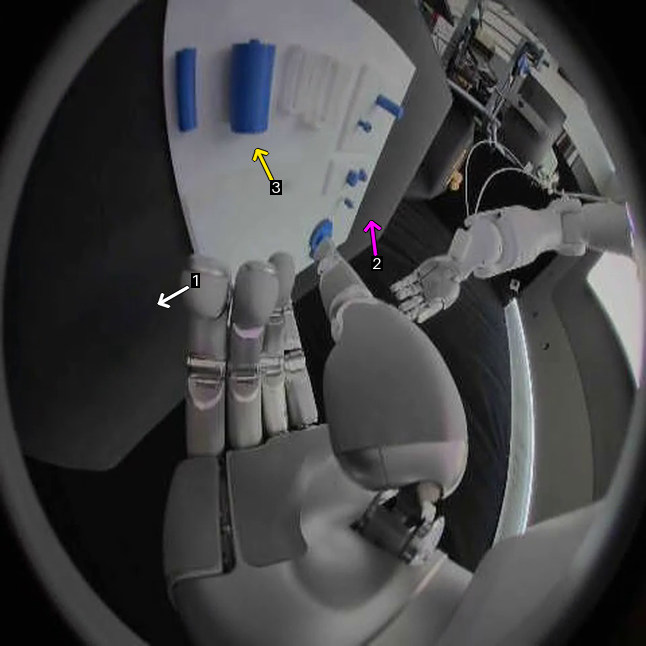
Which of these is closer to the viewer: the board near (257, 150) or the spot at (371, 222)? The board near (257, 150).
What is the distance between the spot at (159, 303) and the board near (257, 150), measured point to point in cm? 18.4 cm.
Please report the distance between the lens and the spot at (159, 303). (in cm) 17.2 cm.
